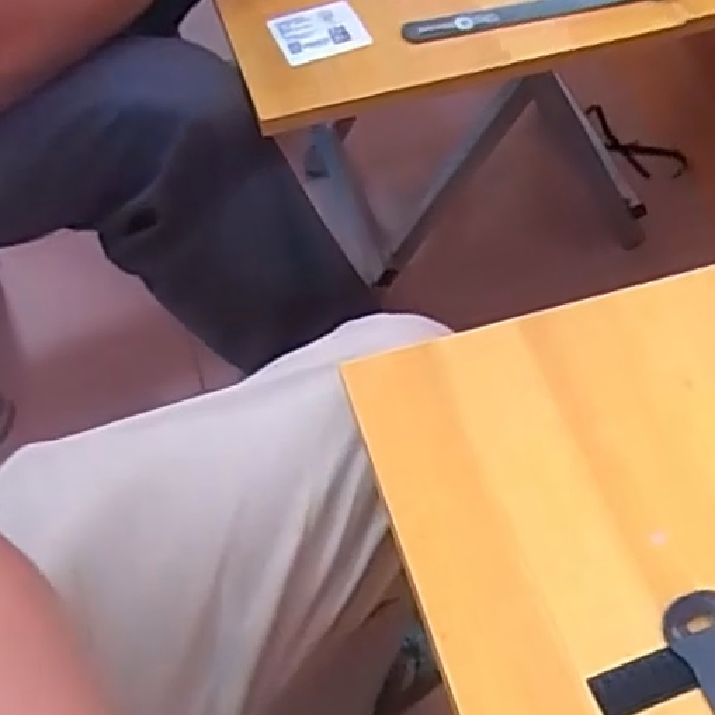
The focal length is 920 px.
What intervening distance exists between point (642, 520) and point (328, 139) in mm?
843

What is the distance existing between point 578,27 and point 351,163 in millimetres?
611

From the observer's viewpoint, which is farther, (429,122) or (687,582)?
(429,122)

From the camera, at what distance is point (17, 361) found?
50.13 inches

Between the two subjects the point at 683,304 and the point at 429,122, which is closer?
the point at 683,304

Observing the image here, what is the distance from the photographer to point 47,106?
0.580 m

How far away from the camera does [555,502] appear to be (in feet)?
1.389

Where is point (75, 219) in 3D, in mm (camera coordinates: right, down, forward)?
(-193, -96, 638)

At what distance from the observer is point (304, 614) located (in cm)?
47.7

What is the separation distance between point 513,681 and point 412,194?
3.021ft

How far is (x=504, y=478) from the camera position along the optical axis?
428 millimetres

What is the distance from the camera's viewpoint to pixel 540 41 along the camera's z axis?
0.610 metres

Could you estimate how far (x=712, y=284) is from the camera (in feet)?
1.608

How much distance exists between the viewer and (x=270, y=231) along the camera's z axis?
2.102ft

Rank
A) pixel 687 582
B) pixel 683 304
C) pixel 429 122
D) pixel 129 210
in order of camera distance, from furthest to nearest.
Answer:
1. pixel 429 122
2. pixel 129 210
3. pixel 683 304
4. pixel 687 582

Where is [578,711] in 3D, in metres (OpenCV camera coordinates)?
(0.092, 0.146, 0.382)

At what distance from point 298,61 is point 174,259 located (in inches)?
6.33

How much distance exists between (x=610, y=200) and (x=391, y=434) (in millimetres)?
752

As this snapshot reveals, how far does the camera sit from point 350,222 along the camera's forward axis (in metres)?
1.300

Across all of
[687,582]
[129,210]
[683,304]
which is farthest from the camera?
[129,210]

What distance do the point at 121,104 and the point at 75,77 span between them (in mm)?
36

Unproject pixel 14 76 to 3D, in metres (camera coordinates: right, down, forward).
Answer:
(-0.211, -0.175, 0.573)
